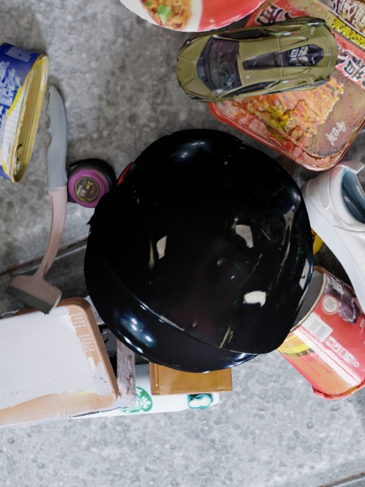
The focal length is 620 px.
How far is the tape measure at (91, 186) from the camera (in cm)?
73.4
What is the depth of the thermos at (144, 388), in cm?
82.9
